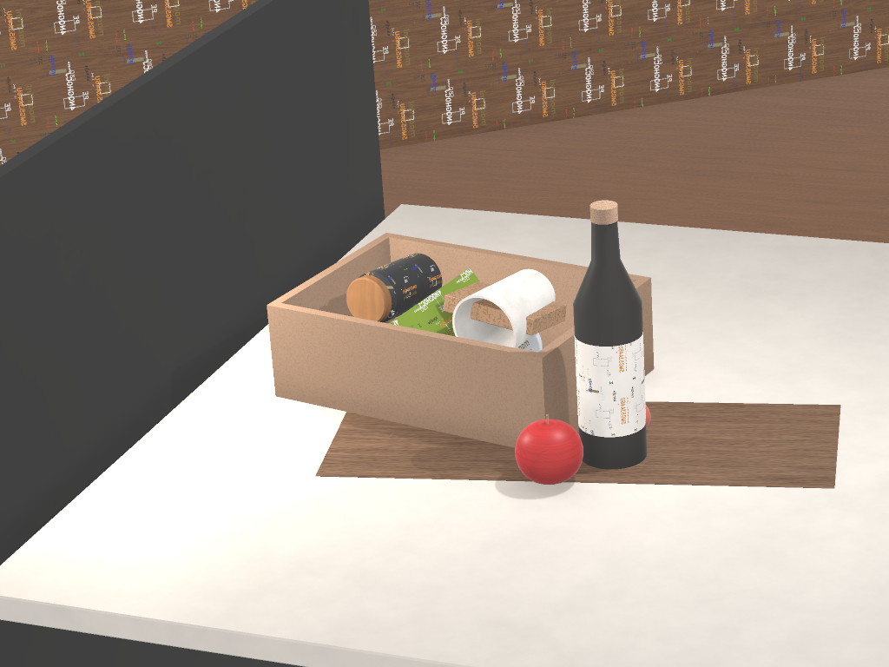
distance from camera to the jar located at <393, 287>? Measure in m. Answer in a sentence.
Its depth is about 3.05 m.
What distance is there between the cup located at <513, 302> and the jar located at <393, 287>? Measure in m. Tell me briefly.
~0.18 m
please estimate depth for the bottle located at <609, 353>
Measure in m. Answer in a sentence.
I'd say 2.77 m.
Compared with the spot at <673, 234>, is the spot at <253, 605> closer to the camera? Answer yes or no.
Yes.
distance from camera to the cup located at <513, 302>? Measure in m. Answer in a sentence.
It's about 2.94 m away.
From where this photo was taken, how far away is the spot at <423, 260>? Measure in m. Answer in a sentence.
It's 3.12 m away.
